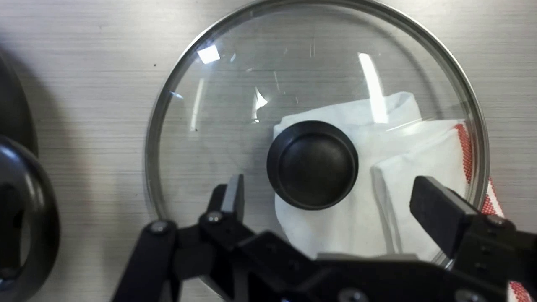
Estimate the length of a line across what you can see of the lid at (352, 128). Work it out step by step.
Physical span: about 25.5 cm
Edge pixels: (150, 120), (486, 134)
Apparent span = sqrt((486 - 150)^2 + (134 - 120)^2) = 336 px
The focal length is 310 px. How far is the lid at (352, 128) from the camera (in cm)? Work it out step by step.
Distance = focal length * physical span / apparent span = 310 * 25.5 / 336 = 23.5 cm
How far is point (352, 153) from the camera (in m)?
0.189
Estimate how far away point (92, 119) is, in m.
0.246
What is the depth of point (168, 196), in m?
0.251
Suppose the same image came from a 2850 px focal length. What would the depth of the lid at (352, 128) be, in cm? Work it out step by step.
Distance = focal length * physical span / apparent span = 2850 * 25.5 / 336 = 216.3 cm
